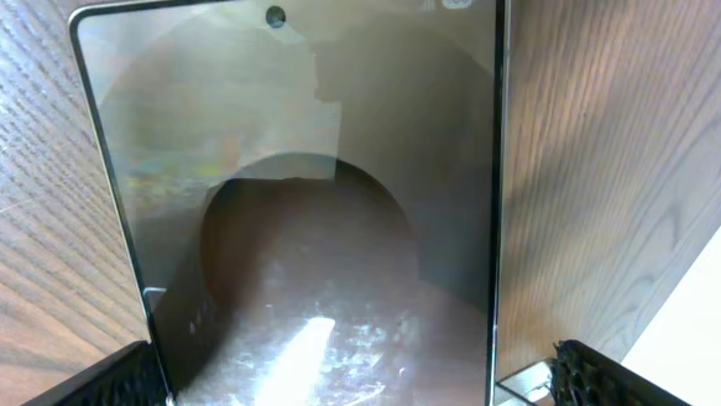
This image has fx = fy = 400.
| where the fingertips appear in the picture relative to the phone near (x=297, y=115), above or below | Below. |
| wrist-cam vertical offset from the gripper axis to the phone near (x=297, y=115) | 58 millimeters up. |
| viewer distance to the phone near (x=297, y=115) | 70 millimeters. |
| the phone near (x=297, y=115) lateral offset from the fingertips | 9 millimeters left. |
